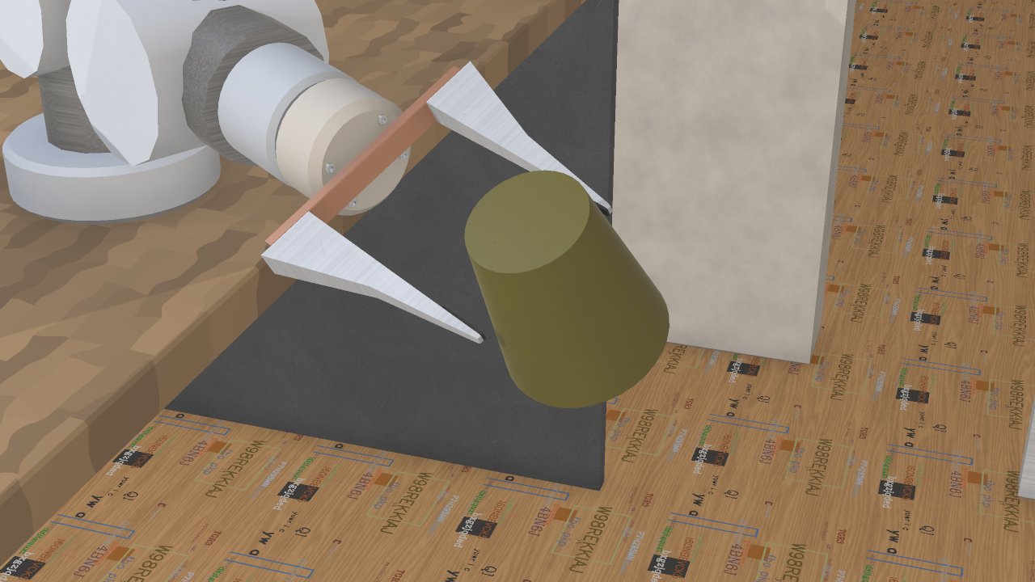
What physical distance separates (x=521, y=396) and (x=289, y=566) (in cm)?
32.1

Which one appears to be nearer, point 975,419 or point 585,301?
point 585,301

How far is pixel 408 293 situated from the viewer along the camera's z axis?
60.4 cm

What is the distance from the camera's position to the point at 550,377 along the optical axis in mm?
582

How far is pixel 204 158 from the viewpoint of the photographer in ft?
2.791

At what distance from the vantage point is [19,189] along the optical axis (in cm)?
83.4

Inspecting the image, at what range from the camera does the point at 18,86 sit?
1040 millimetres

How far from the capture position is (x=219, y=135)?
2.347 ft

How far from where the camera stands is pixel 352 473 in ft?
5.565

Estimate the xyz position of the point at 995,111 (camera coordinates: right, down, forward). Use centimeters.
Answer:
(93.0, -35.0, 278.3)

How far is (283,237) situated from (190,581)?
3.160 ft

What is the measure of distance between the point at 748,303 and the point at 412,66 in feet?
3.045

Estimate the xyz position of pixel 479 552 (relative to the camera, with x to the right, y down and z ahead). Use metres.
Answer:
(-0.042, 0.285, 1.561)

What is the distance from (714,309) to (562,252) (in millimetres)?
1405

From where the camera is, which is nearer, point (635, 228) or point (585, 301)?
point (585, 301)

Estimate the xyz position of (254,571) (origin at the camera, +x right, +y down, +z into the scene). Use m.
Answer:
(-0.282, 0.301, 1.533)

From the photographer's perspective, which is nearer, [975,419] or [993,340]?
[975,419]

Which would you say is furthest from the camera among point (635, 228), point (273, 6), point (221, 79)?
point (635, 228)

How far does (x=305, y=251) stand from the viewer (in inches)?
25.10

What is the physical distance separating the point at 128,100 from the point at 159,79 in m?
0.035

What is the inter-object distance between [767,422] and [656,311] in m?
1.238

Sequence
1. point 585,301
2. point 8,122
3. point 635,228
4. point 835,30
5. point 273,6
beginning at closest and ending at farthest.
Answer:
point 585,301 < point 273,6 < point 8,122 < point 835,30 < point 635,228

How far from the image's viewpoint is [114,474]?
1694mm
